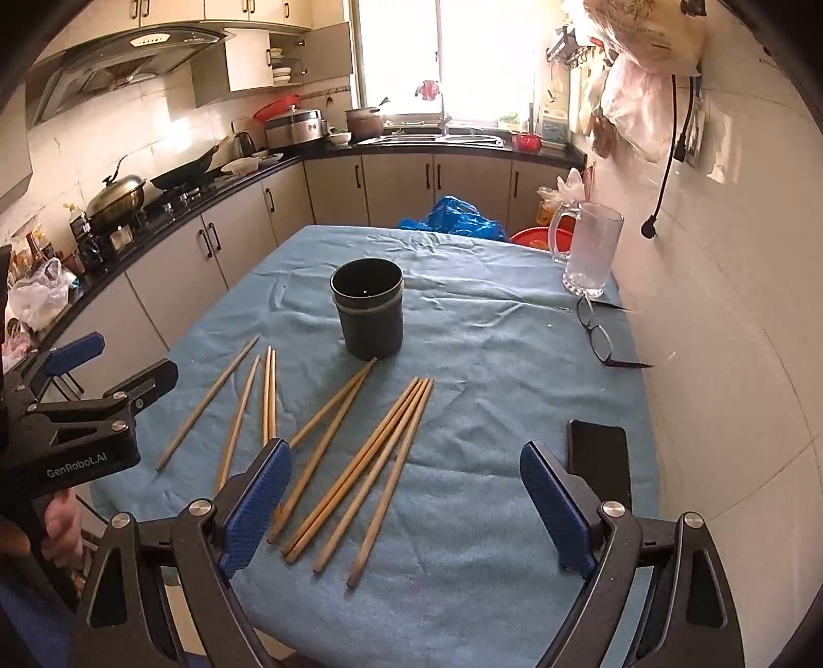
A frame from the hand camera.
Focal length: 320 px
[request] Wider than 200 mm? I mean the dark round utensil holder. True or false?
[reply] false
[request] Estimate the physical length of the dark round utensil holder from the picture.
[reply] roughly 124 mm
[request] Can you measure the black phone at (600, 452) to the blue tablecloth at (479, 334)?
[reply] roughly 217 mm
